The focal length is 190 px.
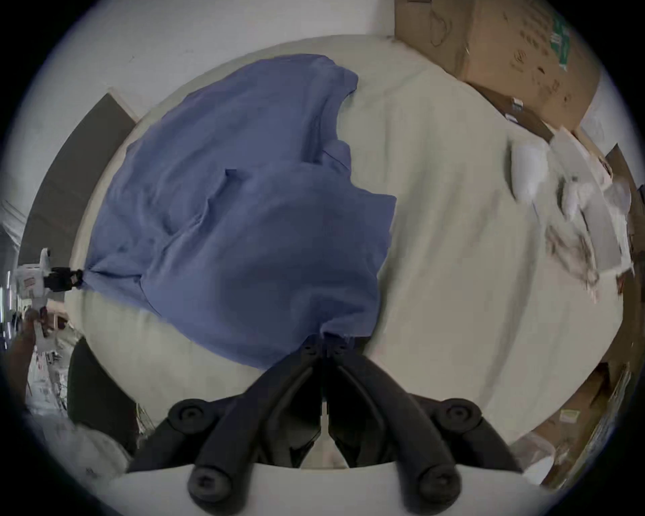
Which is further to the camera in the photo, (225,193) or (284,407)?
(225,193)

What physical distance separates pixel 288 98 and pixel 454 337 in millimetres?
285

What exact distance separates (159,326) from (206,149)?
196 mm

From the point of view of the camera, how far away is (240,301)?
127 mm

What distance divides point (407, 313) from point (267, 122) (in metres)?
0.225

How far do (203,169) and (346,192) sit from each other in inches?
6.02

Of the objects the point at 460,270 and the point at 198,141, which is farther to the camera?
the point at 198,141

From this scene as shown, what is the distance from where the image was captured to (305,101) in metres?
0.170

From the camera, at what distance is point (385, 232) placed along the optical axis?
0.129 m

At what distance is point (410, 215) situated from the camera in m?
0.129

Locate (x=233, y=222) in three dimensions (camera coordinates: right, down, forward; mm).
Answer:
(-71, -28, 140)

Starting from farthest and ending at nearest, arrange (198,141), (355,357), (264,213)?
(198,141)
(264,213)
(355,357)

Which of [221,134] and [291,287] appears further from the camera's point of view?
[221,134]

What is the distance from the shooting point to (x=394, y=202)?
13.3 centimetres

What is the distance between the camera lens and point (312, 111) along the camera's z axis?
168 mm

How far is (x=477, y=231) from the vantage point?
118mm

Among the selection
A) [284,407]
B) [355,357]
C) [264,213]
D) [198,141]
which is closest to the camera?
[284,407]

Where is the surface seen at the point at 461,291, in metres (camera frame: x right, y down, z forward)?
(0.098, 0.023, 0.109)

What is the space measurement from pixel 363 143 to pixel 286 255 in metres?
0.125

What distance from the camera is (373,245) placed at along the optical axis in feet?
0.418

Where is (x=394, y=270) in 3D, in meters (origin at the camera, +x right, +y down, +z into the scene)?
(0.048, 0.008, 0.122)

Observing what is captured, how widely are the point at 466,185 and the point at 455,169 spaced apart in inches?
0.77

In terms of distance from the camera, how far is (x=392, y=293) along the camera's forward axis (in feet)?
0.386
